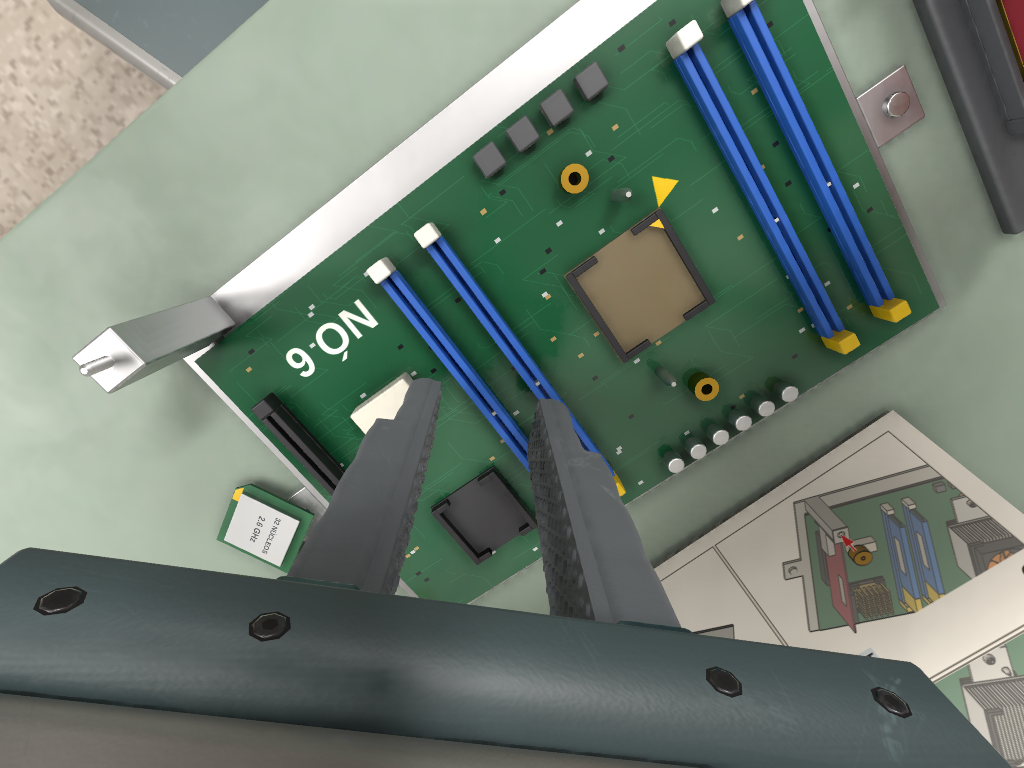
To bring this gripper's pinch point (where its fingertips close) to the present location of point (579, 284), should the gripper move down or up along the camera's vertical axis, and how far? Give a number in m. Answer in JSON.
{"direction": "up", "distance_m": 0.055}

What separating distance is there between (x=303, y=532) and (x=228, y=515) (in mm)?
39

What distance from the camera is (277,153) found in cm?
22.1

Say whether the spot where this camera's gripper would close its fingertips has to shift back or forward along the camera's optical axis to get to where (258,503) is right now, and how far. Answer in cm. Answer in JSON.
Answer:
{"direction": "forward", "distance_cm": 5.3}

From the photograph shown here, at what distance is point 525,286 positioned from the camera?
232mm

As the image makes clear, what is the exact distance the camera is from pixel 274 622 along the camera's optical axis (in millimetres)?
66

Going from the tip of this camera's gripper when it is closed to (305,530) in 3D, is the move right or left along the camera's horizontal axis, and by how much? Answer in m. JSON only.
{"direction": "left", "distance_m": 0.092}

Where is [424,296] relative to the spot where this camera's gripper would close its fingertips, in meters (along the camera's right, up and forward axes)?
(-0.027, 0.051, 0.024)

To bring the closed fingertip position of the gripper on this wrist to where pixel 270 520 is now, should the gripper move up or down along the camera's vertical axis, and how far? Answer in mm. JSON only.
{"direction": "down", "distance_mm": 54}

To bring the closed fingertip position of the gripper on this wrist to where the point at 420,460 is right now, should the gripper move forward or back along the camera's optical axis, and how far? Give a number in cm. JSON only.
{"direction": "back", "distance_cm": 6.5}

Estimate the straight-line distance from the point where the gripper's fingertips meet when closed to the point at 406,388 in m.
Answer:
0.044

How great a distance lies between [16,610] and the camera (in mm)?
61

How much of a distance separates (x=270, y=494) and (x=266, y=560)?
37mm

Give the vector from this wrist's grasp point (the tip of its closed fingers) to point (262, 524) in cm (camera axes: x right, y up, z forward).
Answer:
(-11.2, -5.6, 5.6)

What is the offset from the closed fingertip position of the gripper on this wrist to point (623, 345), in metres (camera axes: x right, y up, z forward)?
(0.060, 0.030, 0.032)

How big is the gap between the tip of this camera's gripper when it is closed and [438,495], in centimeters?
7.2

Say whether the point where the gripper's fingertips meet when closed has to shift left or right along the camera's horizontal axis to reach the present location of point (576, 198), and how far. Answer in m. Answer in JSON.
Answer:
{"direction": "right", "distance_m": 0.037}

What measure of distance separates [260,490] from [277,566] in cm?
4.4

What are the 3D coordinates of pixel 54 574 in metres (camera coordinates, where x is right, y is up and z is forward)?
(-0.057, -0.024, 0.067)

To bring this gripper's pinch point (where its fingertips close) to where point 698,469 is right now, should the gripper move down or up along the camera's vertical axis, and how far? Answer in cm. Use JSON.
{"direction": "down", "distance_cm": 3.1}
